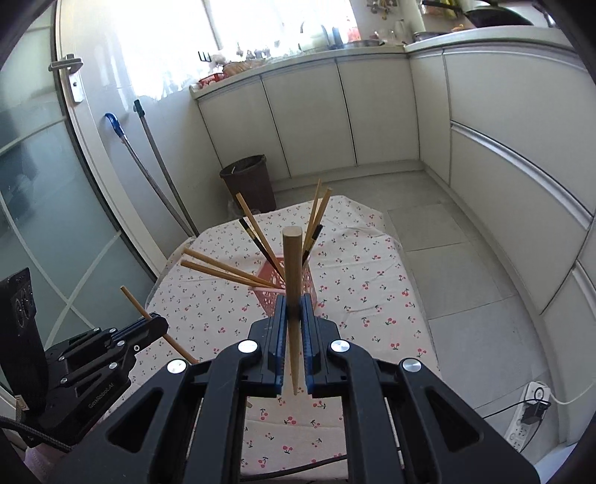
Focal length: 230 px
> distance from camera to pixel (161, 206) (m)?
Approximately 0.77 m
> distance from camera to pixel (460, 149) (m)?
Approximately 0.69 m
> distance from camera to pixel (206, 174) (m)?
Approximately 1.15 m
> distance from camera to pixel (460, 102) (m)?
Approximately 0.56 m
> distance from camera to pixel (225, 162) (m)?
Approximately 1.30 m
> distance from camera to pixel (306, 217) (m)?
Approximately 0.62 m
